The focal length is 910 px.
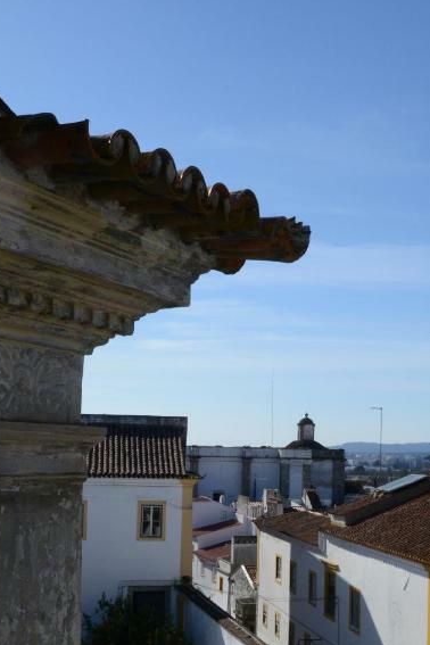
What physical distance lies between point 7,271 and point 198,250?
916 mm

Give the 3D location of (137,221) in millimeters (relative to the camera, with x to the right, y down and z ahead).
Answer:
(-267, -346, 3202)

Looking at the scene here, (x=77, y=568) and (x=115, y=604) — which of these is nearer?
(x=77, y=568)

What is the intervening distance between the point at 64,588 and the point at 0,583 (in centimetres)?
36

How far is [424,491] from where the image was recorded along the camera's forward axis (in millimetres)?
24940

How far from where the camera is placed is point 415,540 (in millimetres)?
19822

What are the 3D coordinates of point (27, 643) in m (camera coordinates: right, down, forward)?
(-0.63, 1.08, 3.03)

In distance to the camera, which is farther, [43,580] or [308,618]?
[308,618]

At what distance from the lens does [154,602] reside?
23.2m

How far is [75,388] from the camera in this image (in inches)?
133

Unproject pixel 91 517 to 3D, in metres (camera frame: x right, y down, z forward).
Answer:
(-3.19, 5.02, 23.42)

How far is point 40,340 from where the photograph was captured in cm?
318

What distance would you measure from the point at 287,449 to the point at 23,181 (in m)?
48.0

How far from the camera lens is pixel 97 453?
24814 mm

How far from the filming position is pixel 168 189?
293cm

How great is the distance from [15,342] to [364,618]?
2003 centimetres

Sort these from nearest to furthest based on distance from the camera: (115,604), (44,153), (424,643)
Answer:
(44,153) < (424,643) < (115,604)

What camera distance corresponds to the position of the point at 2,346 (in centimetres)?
304

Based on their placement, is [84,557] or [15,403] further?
[84,557]

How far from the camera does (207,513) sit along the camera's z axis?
40.0m

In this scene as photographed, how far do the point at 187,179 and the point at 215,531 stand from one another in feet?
119

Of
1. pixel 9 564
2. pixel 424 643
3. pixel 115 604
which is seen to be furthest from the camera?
pixel 115 604

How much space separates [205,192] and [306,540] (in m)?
23.9
